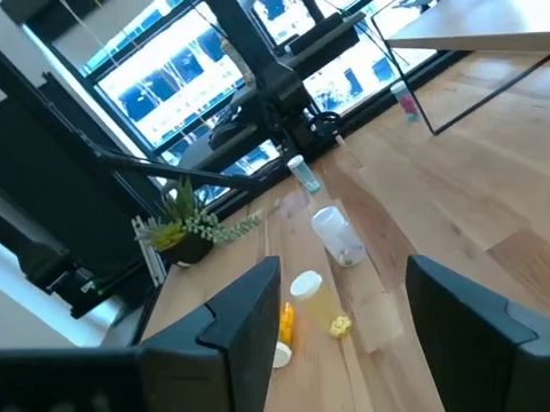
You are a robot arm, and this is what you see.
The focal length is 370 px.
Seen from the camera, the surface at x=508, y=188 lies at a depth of 32.2 centimeters.
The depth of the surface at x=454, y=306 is 7.4 centimeters.
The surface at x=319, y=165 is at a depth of 68.2 centimeters.
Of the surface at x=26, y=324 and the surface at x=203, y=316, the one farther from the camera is the surface at x=26, y=324.
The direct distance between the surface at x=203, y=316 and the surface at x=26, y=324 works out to 292.5 centimeters.
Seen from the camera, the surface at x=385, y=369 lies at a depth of 26.0 centimeters.
